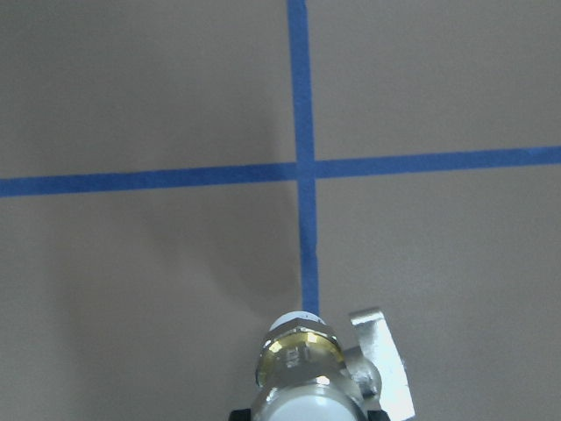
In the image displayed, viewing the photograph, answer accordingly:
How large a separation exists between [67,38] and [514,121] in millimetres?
237

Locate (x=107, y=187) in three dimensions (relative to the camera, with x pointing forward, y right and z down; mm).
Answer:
(222, -94, -14)

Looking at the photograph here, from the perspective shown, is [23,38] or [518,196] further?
[518,196]

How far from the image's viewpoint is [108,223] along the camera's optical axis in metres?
0.226

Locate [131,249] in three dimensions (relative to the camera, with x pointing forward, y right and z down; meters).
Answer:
(0.230, -0.084, 0.021)

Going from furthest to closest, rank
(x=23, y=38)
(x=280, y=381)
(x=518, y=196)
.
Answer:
(x=518, y=196), (x=23, y=38), (x=280, y=381)

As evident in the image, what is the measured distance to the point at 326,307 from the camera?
24.1 cm

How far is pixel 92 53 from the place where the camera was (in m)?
0.207

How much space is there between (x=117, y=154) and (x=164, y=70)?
5.1cm

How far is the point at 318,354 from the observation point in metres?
0.170

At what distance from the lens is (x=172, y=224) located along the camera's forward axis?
22.7 cm

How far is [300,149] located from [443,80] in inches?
3.29

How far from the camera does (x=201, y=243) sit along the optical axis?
230 millimetres

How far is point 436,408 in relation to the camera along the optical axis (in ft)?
0.846

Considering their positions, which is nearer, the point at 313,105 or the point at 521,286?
the point at 313,105

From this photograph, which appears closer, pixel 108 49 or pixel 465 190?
pixel 108 49

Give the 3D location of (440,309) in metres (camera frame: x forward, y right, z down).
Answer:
(0.243, 0.096, 0.058)

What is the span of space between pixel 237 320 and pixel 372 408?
93 mm

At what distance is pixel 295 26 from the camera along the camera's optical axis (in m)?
0.207

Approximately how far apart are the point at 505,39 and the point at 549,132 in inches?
2.21

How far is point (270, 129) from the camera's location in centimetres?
21.7

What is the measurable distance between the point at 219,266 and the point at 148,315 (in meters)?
0.052

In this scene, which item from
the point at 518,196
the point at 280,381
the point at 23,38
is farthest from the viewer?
the point at 518,196
